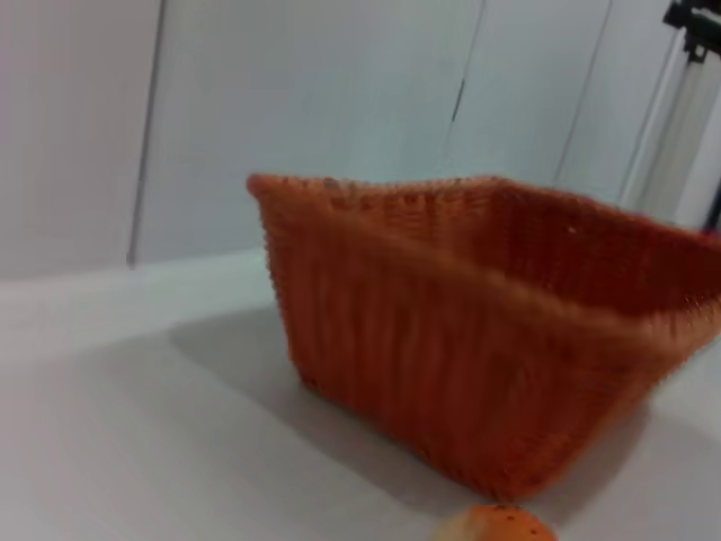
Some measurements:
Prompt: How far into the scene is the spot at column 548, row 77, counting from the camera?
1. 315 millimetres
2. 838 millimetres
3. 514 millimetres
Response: 2. 838 millimetres

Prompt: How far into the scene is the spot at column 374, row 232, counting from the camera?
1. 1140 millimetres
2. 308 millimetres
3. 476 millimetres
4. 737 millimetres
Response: 2. 308 millimetres

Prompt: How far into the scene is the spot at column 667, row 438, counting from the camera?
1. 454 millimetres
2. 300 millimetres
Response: 1. 454 millimetres

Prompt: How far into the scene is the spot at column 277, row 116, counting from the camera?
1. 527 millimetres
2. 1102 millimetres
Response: 1. 527 millimetres

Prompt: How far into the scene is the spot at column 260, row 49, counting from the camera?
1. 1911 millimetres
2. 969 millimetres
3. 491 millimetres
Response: 3. 491 millimetres

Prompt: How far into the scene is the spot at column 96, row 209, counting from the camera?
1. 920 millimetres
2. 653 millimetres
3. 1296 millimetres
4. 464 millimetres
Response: 4. 464 millimetres

